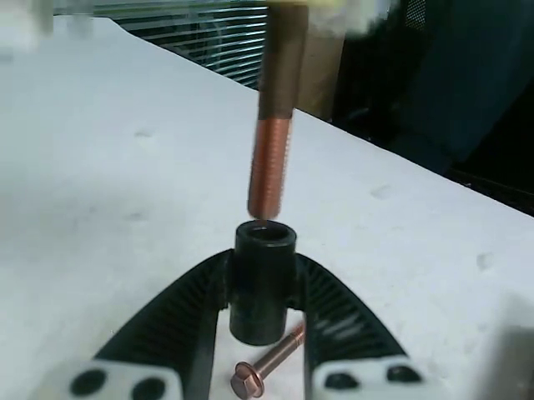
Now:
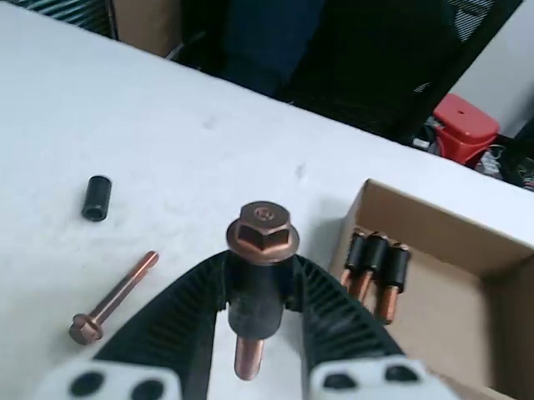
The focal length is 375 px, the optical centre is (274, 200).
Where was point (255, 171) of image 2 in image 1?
[428, 250]
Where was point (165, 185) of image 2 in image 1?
[332, 246]
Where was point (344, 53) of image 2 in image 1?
[530, 141]
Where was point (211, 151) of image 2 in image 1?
[380, 220]
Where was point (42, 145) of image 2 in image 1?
[227, 188]
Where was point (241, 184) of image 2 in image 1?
[413, 261]
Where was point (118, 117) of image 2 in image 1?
[293, 173]
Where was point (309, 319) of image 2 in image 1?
on the gripper
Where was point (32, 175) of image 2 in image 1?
[216, 213]
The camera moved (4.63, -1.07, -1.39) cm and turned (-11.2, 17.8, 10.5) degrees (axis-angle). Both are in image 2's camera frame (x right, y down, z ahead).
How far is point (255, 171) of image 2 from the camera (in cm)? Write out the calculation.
Same point in image 1: (428, 250)
Lens distortion: small
Corrected for the turn = (428, 250) rotated by (11.2, -17.8, -10.5) degrees = (303, 159)
Disparity in x = 303 - 255 = 48 px
Pixels from centre = 303 - 274 = 29 px
Depth = (focal length · move right - pixels from centre · move ahead) / disparity = (375 · 4.63 - 29 · (-1.39)) / 48 = (1736.25 - (-40.31)) / 48 = 1776.56 / 48 = 37.0 cm
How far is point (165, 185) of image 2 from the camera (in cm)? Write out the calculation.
Same point in image 1: (332, 246)
Lens distortion: small
Corrected for the turn = (332, 246) rotated by (11.2, -17.8, -10.5) degrees = (215, 172)
Disparity in x = 215 - 165 = 50 px
Pixels from centre = 215 - 274 = -59 px
Depth = (focal length · move right - pixels from centre · move ahead) / disparity = (375 · 4.63 - (-59) · (-1.39)) / 50 = (1736.25 - 82.01) / 50 = 1654.24 / 50 = 33.1 cm
